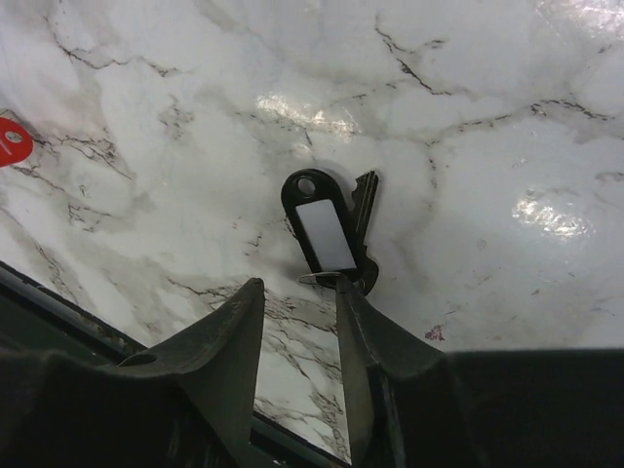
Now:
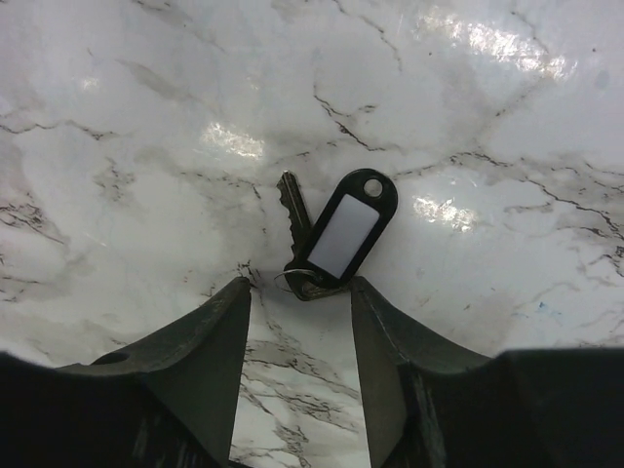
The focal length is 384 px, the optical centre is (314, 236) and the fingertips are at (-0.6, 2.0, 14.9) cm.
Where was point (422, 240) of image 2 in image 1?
[488, 205]
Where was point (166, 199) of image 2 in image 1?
[221, 140]
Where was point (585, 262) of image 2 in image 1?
out of view
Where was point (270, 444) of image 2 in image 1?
[305, 408]
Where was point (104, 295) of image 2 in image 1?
[163, 234]
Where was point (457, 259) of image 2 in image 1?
[529, 233]
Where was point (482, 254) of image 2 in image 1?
[561, 230]
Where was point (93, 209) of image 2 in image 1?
[157, 146]
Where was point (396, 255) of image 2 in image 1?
[455, 220]
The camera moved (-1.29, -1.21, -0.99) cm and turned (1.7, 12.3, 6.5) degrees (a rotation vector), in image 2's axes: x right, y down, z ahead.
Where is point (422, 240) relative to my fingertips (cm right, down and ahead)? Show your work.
In image 1: (488, 205)
Lens distortion: small
Corrected for the turn = (488, 205) rotated by (-1.7, -12.3, -6.5) degrees = (392, 205)
Parallax in y = 205 - 240 = -35 px
Pixels from centre = 205 - 236 = -31 px
Depth = (focal length * move down - pixels from centre * move ahead) / parallax = (384 * (-1.21) - (-31) * (-0.99)) / (-35) = (-464.64 - 30.69) / (-35) = -495.33 / (-35) = 14.2 cm
Right of the camera = (x - centre x) * depth / focal length = (422 - 314) * 14.2 / 384 = 4.0 cm
Down from the camera = (y - centre y) * depth / focal length = (240 - 236) * 14.2 / 384 = 0.1 cm
Offset = (right, down, depth) - fingertips = (4.0, 0.1, 14.2) - (-0.6, 2.0, 14.9) = (4.6, -1.9, -0.7) cm
If I closed now, would that point be between the fingertips? maybe
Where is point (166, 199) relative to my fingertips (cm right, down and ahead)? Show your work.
In image 1: (221, 140)
Lens distortion: small
Corrected for the turn = (221, 140) rotated by (-1.7, -12.3, -6.5) degrees = (118, 161)
Parallax in x = 118 - 166 = -48 px
Pixels from centre = 118 - 314 = -196 px
Depth = (focal length * move right - pixels from centre * move ahead) / parallax = (384 * (-1.29) - (-196) * (-0.99)) / (-48) = (-495.36 - 194.04) / (-48) = -689.4 / (-48) = 14.4 cm
Right of the camera = (x - centre x) * depth / focal length = (166 - 314) * 14.4 / 384 = -5.6 cm
Down from the camera = (y - centre y) * depth / focal length = (199 - 236) * 14.4 / 384 = -1.4 cm
Offset = (right, down, depth) - fingertips = (-5.6, -1.4, 14.4) - (-0.6, 2.0, 14.9) = (-5.0, -3.4, -0.5) cm
If I closed now, would that point be between the fingertips? no
